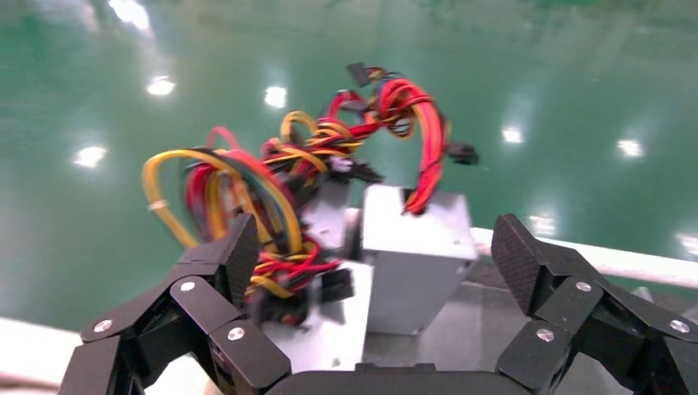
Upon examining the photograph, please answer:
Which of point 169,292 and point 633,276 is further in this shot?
point 633,276

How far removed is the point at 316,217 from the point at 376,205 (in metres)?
0.047

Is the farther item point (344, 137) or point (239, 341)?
point (344, 137)

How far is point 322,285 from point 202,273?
0.152m

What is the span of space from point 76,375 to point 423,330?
307 mm

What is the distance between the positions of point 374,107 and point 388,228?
0.331 feet

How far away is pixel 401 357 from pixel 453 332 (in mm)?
59

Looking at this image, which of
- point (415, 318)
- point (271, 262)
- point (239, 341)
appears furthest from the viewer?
point (415, 318)

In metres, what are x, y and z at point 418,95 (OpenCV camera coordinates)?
(0.051, -0.080, 0.271)

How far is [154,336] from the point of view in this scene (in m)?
0.089

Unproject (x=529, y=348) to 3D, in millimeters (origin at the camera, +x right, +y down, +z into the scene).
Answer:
(37, 31, 74)

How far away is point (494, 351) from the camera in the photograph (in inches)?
13.57

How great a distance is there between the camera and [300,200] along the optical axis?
0.262 metres

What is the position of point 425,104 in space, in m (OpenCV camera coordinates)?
(0.055, -0.072, 0.269)

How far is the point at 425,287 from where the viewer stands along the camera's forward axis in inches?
11.04

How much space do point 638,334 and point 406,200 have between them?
0.194 meters

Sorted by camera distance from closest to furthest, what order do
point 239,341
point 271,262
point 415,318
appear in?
1. point 239,341
2. point 271,262
3. point 415,318

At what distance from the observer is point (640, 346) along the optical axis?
0.087 metres

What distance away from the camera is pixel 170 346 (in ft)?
0.310

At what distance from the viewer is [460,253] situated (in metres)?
0.250

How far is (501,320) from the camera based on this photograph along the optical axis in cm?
36.4

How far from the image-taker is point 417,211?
266 millimetres

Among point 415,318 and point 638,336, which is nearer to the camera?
point 638,336
